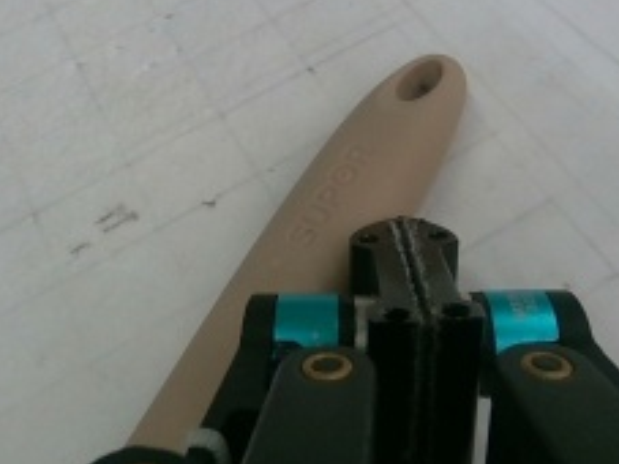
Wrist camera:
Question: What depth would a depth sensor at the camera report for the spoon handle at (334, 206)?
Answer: 9.5 centimeters

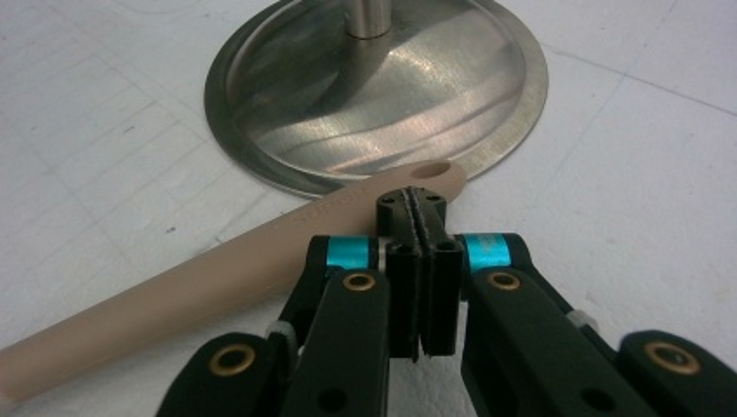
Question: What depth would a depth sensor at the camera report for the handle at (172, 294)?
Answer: 8.3 centimeters

